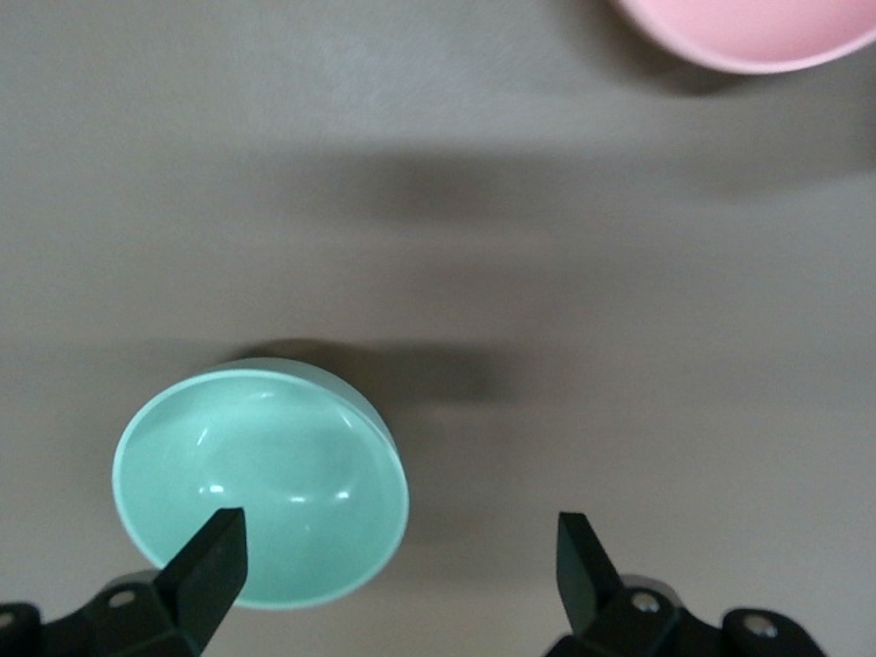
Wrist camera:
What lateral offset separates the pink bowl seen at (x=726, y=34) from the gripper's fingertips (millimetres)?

126 mm right

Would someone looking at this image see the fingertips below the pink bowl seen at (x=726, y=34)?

yes

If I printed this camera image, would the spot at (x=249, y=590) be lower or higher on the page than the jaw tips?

lower

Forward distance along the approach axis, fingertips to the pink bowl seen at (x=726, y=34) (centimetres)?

6.6 cm

